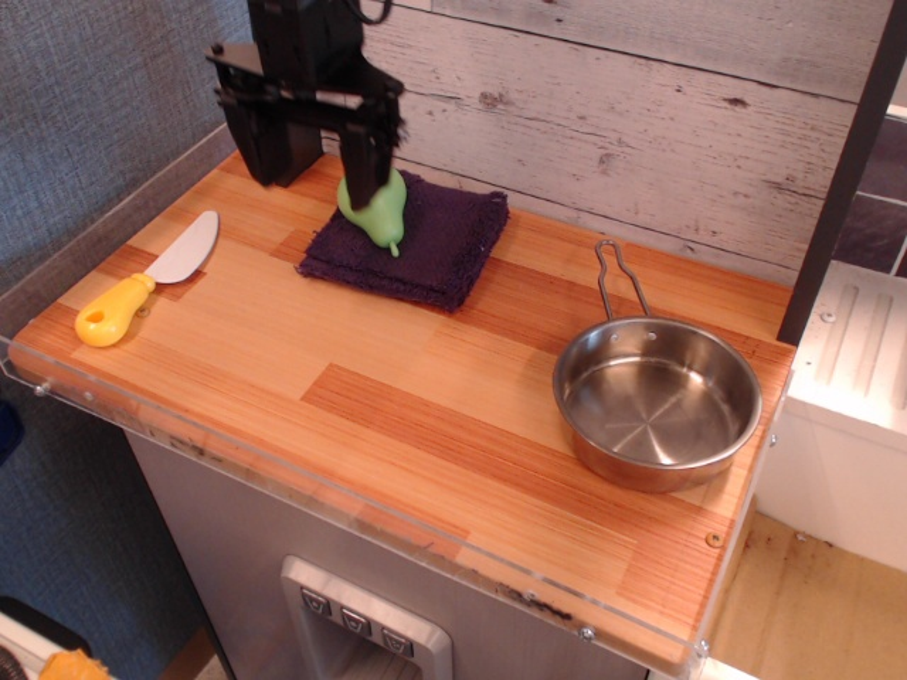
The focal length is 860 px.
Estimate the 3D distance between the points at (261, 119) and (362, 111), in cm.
6.3
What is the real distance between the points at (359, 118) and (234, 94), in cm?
6.6
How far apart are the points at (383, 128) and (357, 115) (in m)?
0.013
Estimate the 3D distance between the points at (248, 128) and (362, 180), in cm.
6.2
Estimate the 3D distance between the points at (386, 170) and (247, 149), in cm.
6.9
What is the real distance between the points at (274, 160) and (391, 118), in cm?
8.5
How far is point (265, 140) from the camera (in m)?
0.427
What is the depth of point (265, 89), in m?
0.413
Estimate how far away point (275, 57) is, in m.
0.377
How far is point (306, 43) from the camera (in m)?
0.366
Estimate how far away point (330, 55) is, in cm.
38.5
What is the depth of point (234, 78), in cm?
40.8
